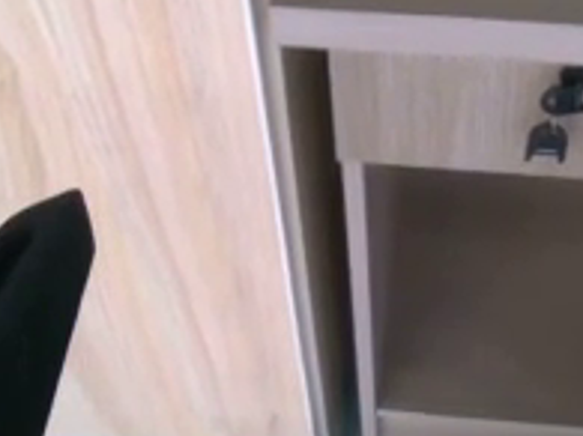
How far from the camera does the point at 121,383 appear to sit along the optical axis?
842mm

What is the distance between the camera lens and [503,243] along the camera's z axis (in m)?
1.023

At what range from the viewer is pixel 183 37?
20.04 inches

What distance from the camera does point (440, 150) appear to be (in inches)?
22.50

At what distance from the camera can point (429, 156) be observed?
22.71 inches

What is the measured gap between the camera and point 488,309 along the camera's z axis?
977 millimetres

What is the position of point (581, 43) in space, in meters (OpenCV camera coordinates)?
(0.145, -0.087, 0.474)

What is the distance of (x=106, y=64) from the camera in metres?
0.532

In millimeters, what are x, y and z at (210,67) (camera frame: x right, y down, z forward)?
(-43, -80, 524)

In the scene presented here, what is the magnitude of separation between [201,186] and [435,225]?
19.15 inches

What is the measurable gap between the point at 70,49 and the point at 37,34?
1.8cm

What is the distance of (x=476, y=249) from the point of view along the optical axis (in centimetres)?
102.1

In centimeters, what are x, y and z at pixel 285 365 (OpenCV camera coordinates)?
(-0.4, 12.3, 78.7)

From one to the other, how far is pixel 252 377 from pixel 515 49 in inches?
16.47

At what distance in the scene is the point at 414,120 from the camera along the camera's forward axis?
1.812ft

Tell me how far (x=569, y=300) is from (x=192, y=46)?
0.598 meters
